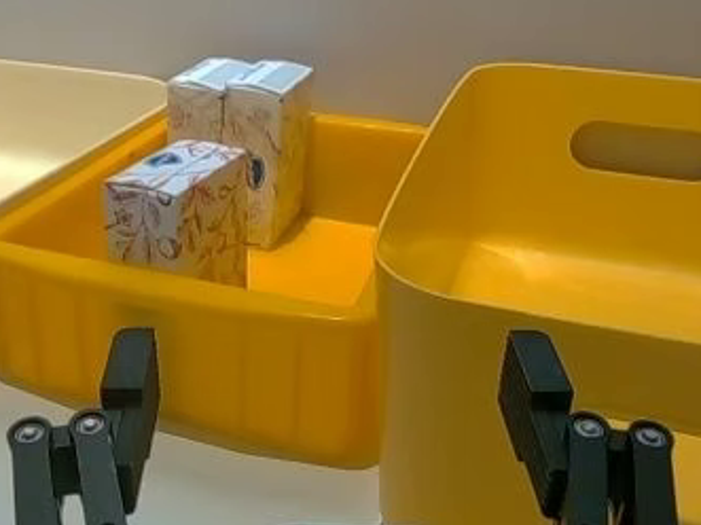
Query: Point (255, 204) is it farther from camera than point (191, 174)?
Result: yes
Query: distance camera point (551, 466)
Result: approx. 15.0 cm
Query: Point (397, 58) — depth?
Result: approx. 51.0 cm
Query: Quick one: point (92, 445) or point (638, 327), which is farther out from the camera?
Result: point (638, 327)
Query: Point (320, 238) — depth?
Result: approx. 52.5 cm
